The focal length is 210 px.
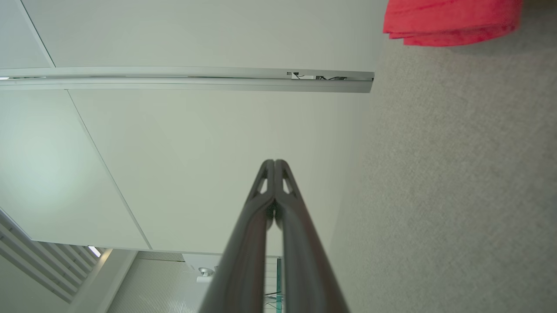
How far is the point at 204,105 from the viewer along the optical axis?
2.364 ft

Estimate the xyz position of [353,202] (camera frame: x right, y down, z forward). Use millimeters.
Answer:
(153, 93, 425)

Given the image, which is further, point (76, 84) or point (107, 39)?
point (76, 84)

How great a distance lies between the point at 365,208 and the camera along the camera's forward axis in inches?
13.91

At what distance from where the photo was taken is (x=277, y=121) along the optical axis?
74.1 cm

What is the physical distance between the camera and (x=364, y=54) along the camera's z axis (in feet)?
2.001

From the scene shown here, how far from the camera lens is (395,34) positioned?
6.66 inches

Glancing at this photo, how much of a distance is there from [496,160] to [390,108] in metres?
0.164

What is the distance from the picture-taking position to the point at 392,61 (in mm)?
289

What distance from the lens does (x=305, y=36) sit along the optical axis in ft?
1.931

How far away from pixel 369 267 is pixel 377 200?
11.0 cm

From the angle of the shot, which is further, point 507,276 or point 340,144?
point 340,144

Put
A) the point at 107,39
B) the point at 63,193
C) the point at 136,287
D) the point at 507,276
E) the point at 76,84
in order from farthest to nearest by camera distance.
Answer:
1. the point at 136,287
2. the point at 63,193
3. the point at 76,84
4. the point at 107,39
5. the point at 507,276

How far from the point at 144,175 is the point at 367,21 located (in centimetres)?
99.4

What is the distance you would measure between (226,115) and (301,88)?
273 mm

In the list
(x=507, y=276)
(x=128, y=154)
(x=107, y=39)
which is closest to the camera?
(x=507, y=276)

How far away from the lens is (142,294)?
2.373m

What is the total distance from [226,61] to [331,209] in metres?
0.759

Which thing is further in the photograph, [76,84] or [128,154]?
[128,154]

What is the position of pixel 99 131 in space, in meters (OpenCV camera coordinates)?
(-0.674, -0.094, 0.793)

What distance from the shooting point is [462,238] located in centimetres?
16.0

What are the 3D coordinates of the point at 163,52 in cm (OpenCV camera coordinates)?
(-34.1, -31.1, 63.2)

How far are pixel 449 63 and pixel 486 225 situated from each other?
13.2cm
